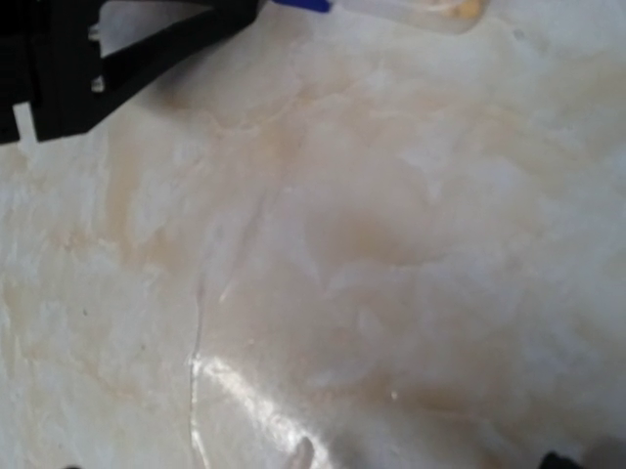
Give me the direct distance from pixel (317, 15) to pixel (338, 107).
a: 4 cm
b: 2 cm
a: 4 cm
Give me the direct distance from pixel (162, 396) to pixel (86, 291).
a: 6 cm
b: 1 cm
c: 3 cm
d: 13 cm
a: 6 cm
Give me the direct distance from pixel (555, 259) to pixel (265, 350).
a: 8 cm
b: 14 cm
a: 8 cm
